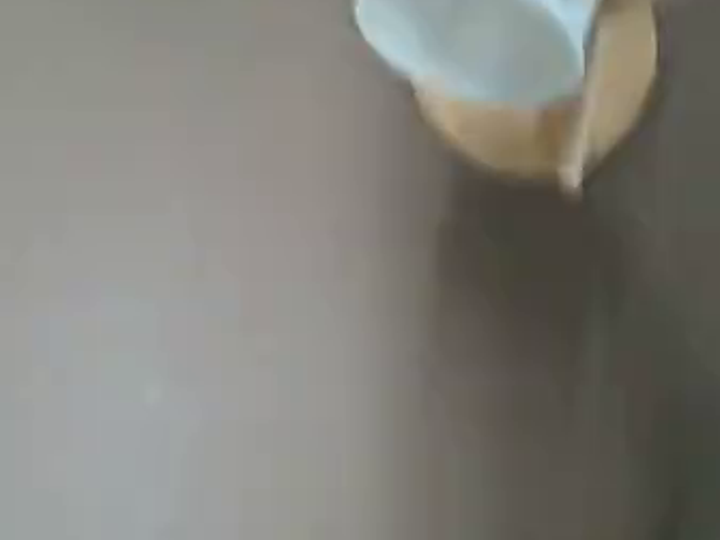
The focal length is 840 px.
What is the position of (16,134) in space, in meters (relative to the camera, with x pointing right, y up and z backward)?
(-0.209, 0.082, -0.504)

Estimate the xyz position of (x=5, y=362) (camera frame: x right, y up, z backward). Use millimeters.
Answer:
(-223, -58, -516)

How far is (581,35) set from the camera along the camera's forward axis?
1.001ft

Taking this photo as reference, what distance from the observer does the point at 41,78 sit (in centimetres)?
50.2

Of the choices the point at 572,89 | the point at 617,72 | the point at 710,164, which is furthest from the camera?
the point at 710,164

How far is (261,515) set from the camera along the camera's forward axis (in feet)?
1.758

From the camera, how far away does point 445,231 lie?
526 mm

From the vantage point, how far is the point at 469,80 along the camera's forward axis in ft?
1.119

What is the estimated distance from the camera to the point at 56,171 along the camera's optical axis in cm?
50.8

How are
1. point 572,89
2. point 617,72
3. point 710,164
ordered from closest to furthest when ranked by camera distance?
point 572,89 → point 617,72 → point 710,164

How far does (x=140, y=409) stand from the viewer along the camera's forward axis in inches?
20.65

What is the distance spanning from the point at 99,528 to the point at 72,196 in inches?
8.38

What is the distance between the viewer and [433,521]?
54.3 centimetres

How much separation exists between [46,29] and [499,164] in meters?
0.287

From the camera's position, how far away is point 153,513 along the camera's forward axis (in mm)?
531

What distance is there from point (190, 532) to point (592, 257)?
1.028 ft

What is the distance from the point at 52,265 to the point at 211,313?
102 mm

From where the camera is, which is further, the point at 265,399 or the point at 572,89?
the point at 265,399

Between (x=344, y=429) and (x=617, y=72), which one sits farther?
(x=344, y=429)

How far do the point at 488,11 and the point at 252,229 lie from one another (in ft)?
0.835

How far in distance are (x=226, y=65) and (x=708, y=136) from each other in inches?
11.94

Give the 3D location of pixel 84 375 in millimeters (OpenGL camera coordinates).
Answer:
(-174, -67, -520)
